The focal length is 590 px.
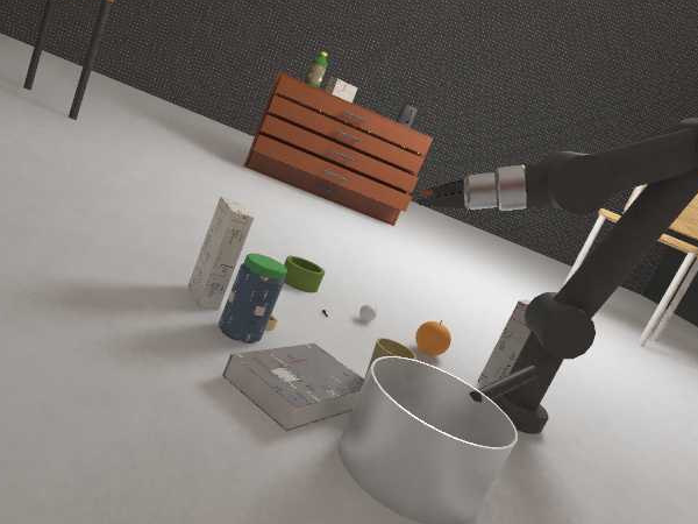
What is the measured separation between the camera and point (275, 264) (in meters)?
0.95

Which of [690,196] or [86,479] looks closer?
[86,479]

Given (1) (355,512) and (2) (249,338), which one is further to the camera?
(2) (249,338)

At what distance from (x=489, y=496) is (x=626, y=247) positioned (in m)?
0.49

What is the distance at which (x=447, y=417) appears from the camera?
0.85 m

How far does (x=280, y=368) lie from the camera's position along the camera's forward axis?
2.717 ft

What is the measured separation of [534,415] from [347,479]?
0.50 meters

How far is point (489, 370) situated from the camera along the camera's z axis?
3.998ft

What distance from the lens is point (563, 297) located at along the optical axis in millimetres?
1056

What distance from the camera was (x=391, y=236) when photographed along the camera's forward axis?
8.370ft

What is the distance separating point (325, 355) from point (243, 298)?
6.15 inches

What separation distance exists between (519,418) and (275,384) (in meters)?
0.51

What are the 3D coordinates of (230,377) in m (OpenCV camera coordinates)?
(-0.162, 0.159, 0.810)

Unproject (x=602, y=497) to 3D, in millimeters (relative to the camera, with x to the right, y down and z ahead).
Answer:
(403, 375, 946)

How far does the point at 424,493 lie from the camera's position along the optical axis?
26.44 inches

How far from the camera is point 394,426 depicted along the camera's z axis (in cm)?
67.6

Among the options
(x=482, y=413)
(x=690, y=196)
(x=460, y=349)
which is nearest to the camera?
(x=482, y=413)
